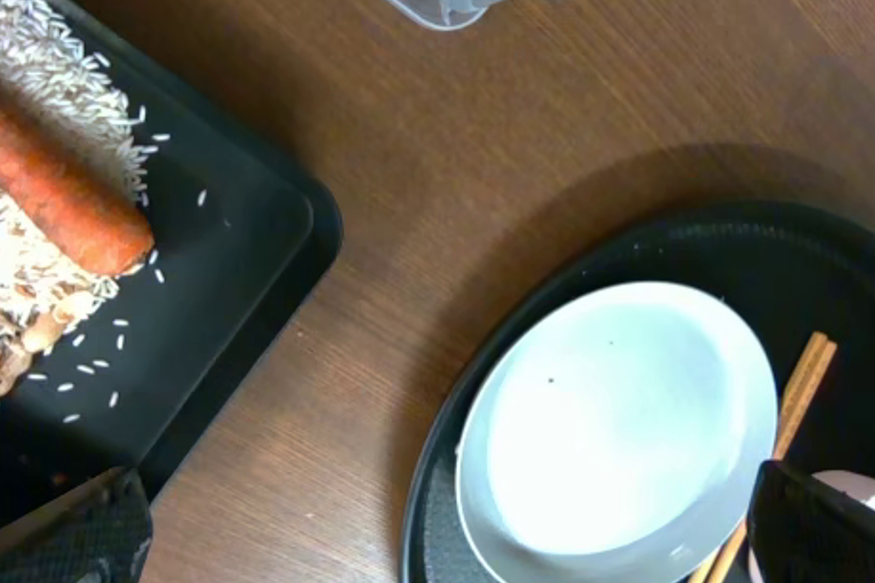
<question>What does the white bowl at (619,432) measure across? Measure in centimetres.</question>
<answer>19.0cm</answer>
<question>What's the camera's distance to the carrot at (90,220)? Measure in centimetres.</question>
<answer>22.7cm</answer>
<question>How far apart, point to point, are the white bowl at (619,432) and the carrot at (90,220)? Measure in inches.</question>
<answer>10.8in</answer>
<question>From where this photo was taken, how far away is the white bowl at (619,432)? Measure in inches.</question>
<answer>13.5in</answer>
